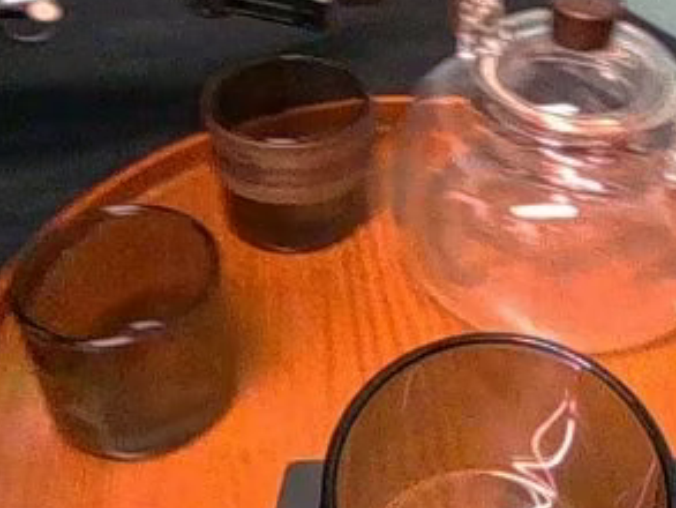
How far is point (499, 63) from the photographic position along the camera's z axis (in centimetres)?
33.3

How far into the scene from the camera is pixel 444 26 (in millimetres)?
561

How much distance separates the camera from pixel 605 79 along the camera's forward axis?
0.320 meters

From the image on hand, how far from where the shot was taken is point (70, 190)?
1.453 feet

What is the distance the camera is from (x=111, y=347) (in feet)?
0.931

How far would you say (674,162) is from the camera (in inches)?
11.80

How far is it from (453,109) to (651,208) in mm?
85

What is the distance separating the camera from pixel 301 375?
1.139 ft

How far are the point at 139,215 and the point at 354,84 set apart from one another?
11.6cm

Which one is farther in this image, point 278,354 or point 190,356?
point 278,354

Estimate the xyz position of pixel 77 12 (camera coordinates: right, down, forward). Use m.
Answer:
(-0.160, -0.150, 0.584)

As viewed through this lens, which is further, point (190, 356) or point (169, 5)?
point (169, 5)

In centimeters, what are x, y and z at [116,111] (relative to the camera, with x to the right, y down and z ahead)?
(-11.5, -7.5, 49.6)

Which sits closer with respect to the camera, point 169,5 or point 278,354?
point 278,354

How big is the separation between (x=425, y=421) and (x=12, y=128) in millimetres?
358

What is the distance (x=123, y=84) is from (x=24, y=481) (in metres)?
0.261

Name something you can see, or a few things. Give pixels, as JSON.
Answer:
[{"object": "glass", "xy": [497, 495]}]

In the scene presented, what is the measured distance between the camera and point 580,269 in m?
0.313
